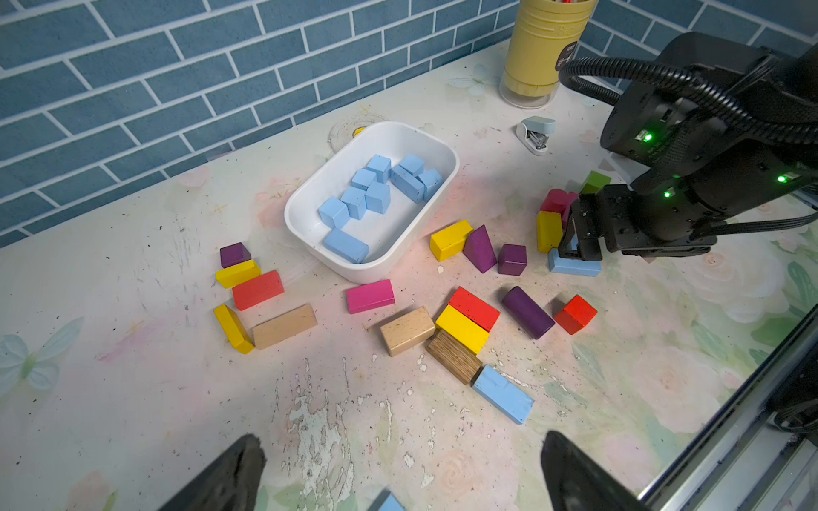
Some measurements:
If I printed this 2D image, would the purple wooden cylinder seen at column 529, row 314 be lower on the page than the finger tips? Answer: Nope.
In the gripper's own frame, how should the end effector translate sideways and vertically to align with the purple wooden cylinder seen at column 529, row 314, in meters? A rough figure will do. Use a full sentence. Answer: The alignment correction needed for the purple wooden cylinder seen at column 529, row 314 in the tool frame is 0.15 m to the right and 0.11 m down.
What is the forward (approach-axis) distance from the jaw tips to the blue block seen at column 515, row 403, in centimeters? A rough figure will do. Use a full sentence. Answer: Only counting the approach direction, the blue block seen at column 515, row 403 is forward of the fingertip plane by 15 cm.
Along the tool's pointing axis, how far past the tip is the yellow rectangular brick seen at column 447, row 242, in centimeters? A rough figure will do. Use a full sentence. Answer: Measured along the approach axis, the fingertips are short of the yellow rectangular brick seen at column 447, row 242 by 30 cm.
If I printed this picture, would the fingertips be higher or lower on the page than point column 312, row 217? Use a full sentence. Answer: In the picture, the fingertips appear lower than point column 312, row 217.
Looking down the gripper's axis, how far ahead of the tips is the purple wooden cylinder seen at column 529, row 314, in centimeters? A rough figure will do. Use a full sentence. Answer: Depth-wise, along the approach, the purple wooden cylinder seen at column 529, row 314 lies in front of the fingers by 22 cm.
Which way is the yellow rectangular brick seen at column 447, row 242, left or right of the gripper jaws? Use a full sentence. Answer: From the hand's current position, the yellow rectangular brick seen at column 447, row 242 is to the right.
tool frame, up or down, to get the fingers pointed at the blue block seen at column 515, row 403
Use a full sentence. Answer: In the gripper frame, the vertical direction toward the blue block seen at column 515, row 403 is down.
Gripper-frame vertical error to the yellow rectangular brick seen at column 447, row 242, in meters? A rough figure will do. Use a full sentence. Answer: The gripper's vertical error to the yellow rectangular brick seen at column 447, row 242, expressed in its own frame, is 0.05 m down.
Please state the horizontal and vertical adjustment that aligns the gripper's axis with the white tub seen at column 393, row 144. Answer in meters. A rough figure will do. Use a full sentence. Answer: In the end effector's frame, pointing the fingers straight at the white tub seen at column 393, row 144 calls for a shift of 0.01 m to the left and 0.05 m up.
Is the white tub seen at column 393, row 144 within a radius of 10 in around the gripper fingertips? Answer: Nope
